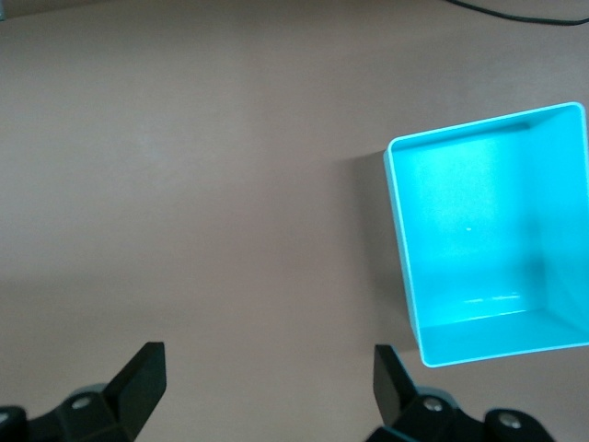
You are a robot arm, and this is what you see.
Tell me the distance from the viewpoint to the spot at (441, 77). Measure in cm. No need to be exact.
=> About 54 centimetres.
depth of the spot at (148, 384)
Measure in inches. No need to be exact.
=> About 5 inches.
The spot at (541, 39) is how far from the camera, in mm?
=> About 520 millimetres.
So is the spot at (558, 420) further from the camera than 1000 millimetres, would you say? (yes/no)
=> No.
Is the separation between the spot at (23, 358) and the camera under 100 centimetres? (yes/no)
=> Yes.
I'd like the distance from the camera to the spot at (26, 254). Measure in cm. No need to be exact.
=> About 63 centimetres.
